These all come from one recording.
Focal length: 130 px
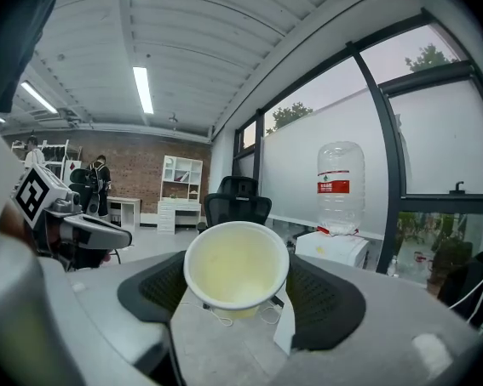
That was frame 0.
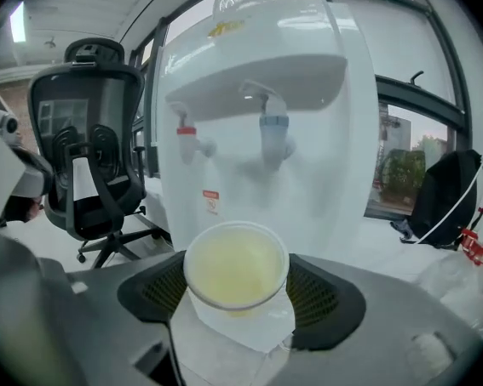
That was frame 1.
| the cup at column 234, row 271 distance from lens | 0.08m |
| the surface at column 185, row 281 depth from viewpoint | 0.07m |
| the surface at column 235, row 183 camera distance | 0.18m |
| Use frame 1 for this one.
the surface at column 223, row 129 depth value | 0.17m |
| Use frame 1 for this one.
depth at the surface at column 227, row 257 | 0.08m |
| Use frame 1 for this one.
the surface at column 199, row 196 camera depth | 0.21m |
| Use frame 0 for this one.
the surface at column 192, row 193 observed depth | 3.30m |
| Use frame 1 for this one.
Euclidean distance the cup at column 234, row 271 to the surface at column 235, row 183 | 0.12m |
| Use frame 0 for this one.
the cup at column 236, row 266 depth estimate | 0.09m |
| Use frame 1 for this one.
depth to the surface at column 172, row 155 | 0.19m |
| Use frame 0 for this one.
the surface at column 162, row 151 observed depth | 2.95m |
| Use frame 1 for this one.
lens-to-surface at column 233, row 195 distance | 0.19m |
